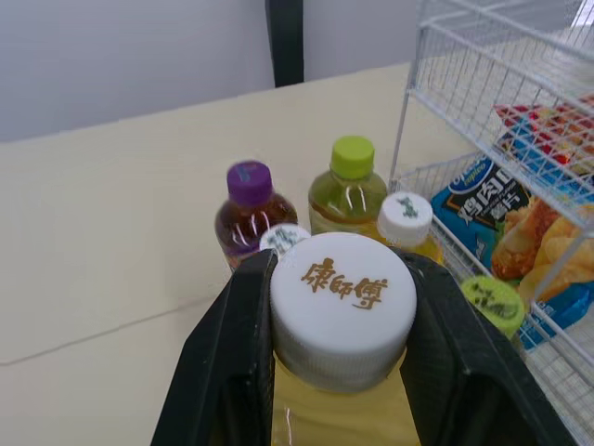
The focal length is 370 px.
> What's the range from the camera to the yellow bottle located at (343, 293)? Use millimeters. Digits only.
76
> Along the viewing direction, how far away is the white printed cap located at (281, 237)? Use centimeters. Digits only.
19.6
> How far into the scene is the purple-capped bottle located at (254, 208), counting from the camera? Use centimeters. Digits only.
24.1
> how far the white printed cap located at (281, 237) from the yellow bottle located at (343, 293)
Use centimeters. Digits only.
12.2
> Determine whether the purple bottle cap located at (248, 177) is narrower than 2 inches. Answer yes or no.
Yes
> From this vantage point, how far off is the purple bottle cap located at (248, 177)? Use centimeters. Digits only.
23.5
